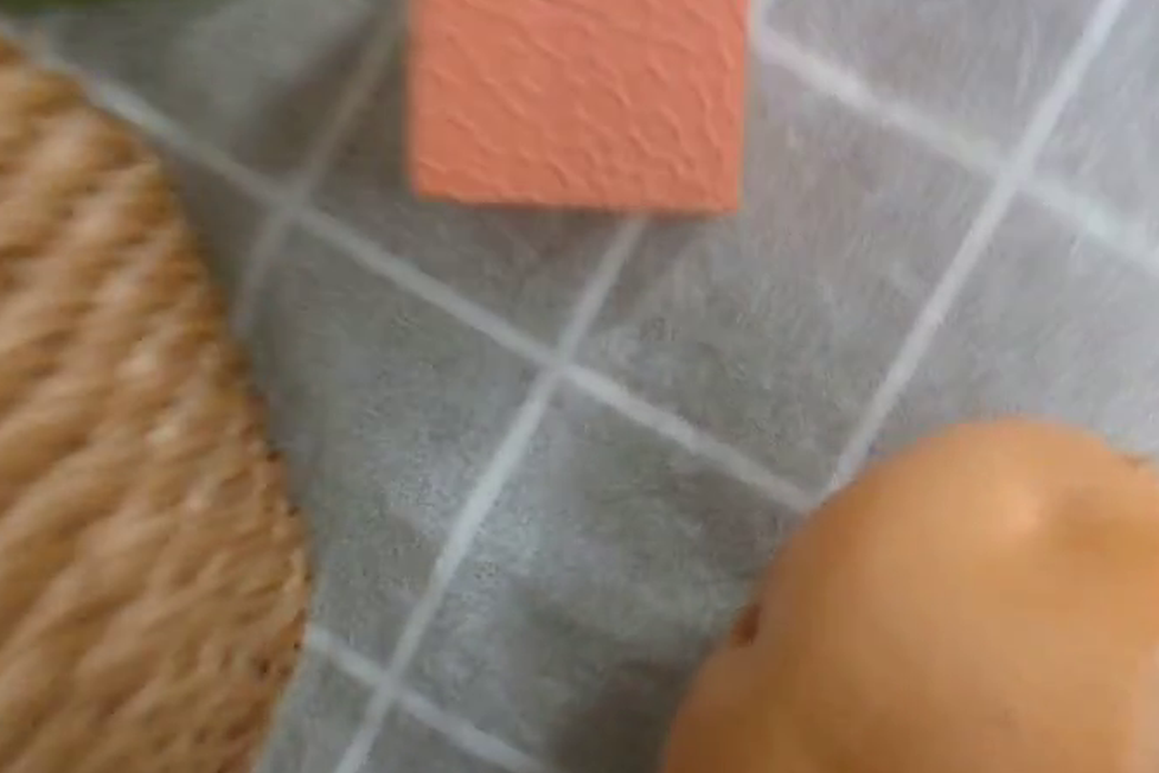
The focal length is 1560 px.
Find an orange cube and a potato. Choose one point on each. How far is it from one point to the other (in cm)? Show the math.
Orange cube: pixel (580, 73), depth ≈ 15.6 cm
Potato: pixel (995, 766), depth ≈ 13.7 cm
Offset across the image ≈ 7.7 cm
Depth offset = 15.6 − 13.7 = 1.9 cm
Total distance = √(offset across the image² + depth offset²) = √(7.7² + 1.9²) = 7.9 cm
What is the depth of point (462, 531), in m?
0.198
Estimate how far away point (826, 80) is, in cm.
19.3
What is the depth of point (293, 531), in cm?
19.1
